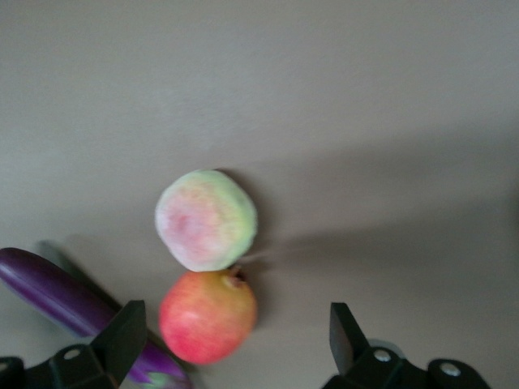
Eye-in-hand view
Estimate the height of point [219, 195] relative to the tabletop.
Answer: about 5 cm
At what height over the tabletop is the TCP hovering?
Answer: about 12 cm
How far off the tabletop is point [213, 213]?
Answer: about 6 cm
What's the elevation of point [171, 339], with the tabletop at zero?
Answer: about 7 cm
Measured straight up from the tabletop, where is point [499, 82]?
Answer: about 0 cm
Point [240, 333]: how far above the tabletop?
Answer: about 5 cm
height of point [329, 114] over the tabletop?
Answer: about 0 cm
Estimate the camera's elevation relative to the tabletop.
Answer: about 27 cm
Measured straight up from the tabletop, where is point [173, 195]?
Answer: about 6 cm
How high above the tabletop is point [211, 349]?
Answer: about 6 cm
